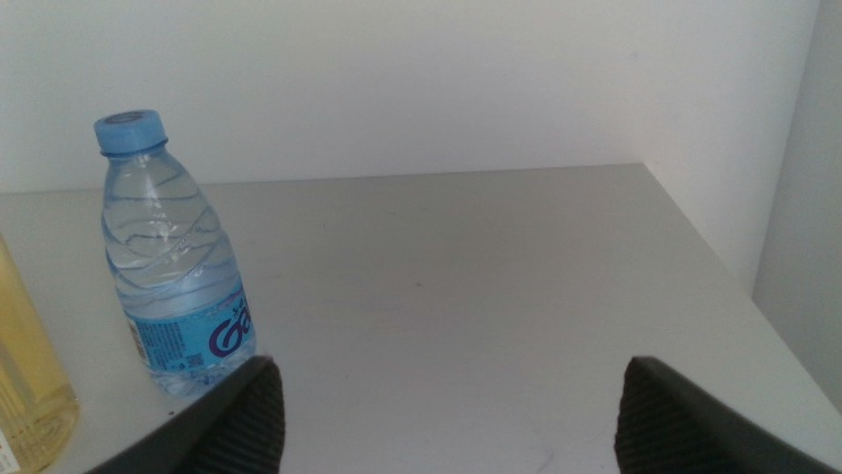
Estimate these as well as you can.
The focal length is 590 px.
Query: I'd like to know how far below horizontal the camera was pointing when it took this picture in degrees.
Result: 29 degrees
